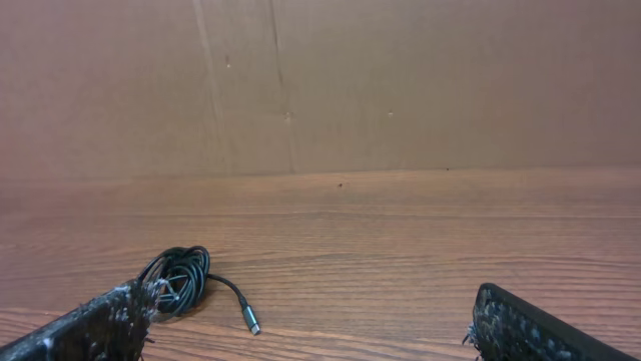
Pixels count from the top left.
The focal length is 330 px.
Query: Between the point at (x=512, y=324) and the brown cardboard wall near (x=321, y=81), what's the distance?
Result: 545 millimetres
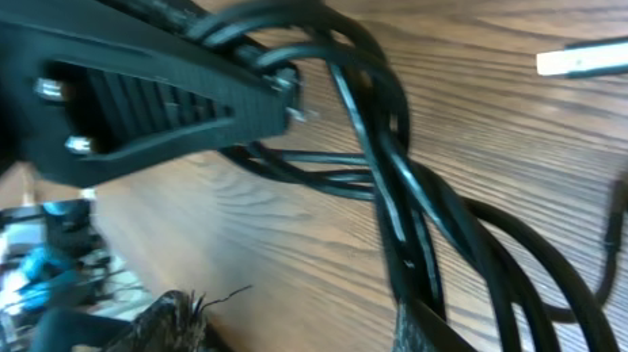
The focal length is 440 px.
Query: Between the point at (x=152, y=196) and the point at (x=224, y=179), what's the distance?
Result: 212 millimetres
